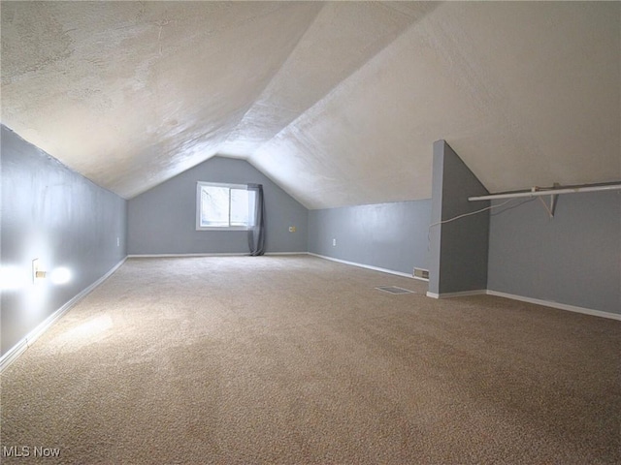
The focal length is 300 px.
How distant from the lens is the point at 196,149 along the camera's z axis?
4590 mm

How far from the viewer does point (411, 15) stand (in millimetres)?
2051

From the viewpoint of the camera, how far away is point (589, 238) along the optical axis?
278cm

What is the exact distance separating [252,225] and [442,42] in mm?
5678

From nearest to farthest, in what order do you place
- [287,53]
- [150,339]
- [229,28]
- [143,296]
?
1. [229,28]
2. [150,339]
3. [287,53]
4. [143,296]

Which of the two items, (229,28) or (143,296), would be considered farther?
(143,296)

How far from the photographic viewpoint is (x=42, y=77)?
1.14 metres

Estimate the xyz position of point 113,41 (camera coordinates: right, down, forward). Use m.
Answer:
(-0.73, -0.71, 1.12)

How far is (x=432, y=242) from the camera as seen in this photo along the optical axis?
11.2ft

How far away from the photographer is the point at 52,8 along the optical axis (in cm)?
84

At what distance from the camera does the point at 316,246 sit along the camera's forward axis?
293 inches

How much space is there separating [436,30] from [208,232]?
6.03m

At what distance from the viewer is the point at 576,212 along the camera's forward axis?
287cm

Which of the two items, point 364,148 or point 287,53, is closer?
point 287,53

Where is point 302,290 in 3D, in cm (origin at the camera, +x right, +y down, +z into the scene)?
(-10, 67, 351)

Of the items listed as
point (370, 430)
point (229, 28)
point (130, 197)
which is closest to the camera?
point (370, 430)

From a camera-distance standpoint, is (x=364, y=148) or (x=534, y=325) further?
(x=364, y=148)

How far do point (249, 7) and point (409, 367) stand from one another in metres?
1.93

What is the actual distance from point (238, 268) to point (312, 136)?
8.14ft

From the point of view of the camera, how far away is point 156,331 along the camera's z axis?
6.74 feet

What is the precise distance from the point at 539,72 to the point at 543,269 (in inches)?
77.5

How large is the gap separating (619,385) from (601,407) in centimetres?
32

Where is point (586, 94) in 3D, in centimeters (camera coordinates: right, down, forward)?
(192, -96, 211)
